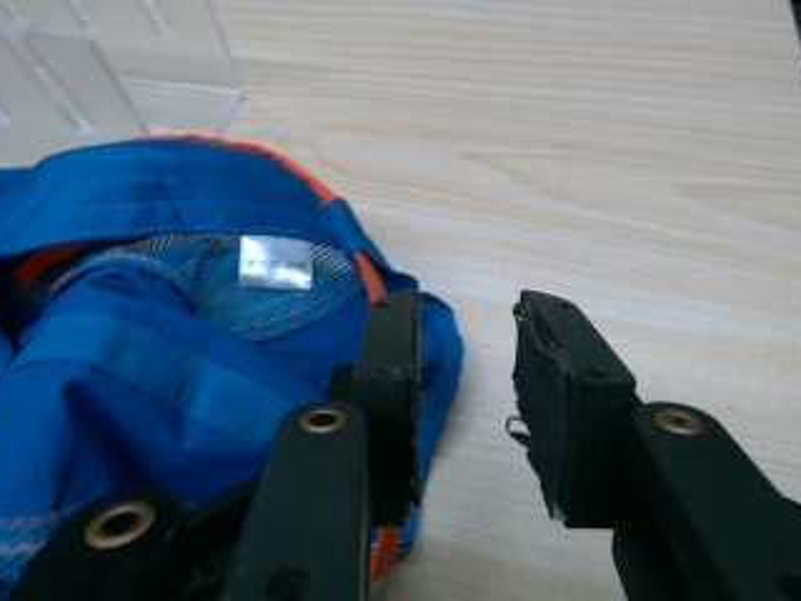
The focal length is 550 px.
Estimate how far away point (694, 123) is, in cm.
23.0
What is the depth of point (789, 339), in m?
0.175
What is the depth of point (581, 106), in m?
0.240
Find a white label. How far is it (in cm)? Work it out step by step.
Location: (276, 264)
Edges: (239, 262), (311, 262)
Span in the image = 311 − 239 = 72 px
True span ≈ 2.5 cm
Depth = focal length × true span / span in the image = 550 × 2.5 / 72 = 19.1 cm
